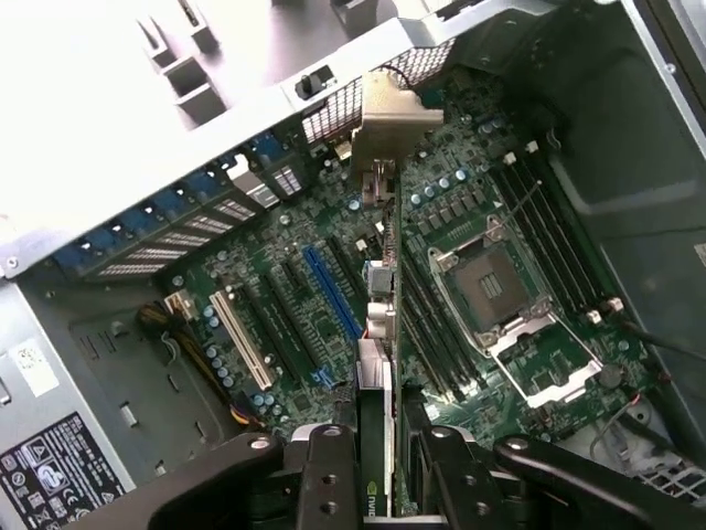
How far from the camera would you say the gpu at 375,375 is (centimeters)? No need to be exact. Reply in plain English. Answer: The camera is 15 cm from the gpu at 375,375.
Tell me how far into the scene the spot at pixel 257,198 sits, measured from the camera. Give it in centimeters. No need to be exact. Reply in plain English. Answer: It's about 30 cm away.
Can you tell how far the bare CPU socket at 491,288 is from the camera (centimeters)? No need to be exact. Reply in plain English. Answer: Estimated at 36 cm.
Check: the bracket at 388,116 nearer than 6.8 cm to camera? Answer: no
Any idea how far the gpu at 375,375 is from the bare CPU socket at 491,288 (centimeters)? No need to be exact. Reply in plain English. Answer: My estimate is 23 cm.
